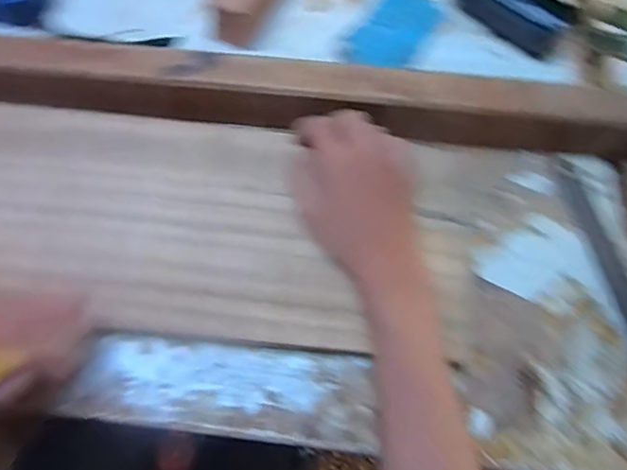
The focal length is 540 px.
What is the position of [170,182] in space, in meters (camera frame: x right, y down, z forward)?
(-0.107, -0.040, 0.391)

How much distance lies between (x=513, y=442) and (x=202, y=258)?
0.758 feet

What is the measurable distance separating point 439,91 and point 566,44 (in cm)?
16.2

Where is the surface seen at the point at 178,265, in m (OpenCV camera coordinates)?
(-0.094, 0.021, 0.367)

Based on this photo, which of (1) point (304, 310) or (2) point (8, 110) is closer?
(1) point (304, 310)

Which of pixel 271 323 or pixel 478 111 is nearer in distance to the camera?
pixel 271 323

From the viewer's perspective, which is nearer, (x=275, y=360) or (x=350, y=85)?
(x=275, y=360)

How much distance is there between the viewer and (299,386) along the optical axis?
0.351m

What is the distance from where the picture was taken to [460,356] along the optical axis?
349 mm

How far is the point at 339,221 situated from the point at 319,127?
0.244ft

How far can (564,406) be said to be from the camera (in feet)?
1.177

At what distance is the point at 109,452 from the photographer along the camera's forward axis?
0.525m

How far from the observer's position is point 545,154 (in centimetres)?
43.7

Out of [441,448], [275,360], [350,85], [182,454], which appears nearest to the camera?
[441,448]

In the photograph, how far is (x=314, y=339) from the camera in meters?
0.357

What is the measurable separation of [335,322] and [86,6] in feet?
1.208

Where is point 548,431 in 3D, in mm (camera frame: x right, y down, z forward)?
(147, 123, 355)

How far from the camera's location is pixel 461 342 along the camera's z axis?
353mm

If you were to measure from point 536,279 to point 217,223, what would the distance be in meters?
0.228

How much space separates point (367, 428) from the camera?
1.111 feet

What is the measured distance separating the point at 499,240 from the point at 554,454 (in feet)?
0.462

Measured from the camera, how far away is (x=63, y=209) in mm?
374

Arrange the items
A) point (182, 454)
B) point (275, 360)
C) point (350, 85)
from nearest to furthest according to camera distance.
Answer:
point (275, 360) → point (350, 85) → point (182, 454)
